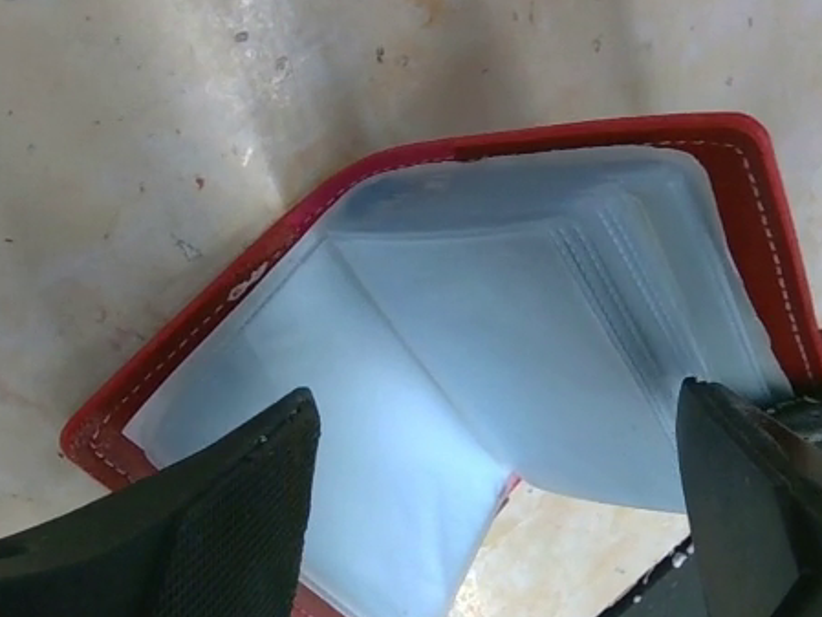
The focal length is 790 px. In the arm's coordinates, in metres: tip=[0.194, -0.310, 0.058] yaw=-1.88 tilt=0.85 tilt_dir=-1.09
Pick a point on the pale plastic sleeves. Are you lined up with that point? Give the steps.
Pale plastic sleeves: pixel (453, 321)
Where the gripper would land if lowered straight down: (443, 368)
Error right in the picture: about -0.002 m
Error up in the picture: about 0.012 m
Picture right, in the arm's axes = (cos(yaw), sin(yaw)) = (cos(-1.88), sin(-1.88)) = (-0.304, -0.953)
Picture up, in the arm's axes = (-sin(yaw), cos(yaw)) = (0.953, -0.304)
Move = error right * picture right + error up * picture up = -0.002 * (-0.304, -0.953) + 0.012 * (0.953, -0.304) = (0.012, -0.002) m
Target = tip + move = (0.194, -0.310) + (0.012, -0.002) = (0.206, -0.312) m
Length of the move = sqrt(0.012^2 + (-0.002)^2) = 0.012 m
Lined up (within 0.02 m)? 0.012 < 0.02, so yes
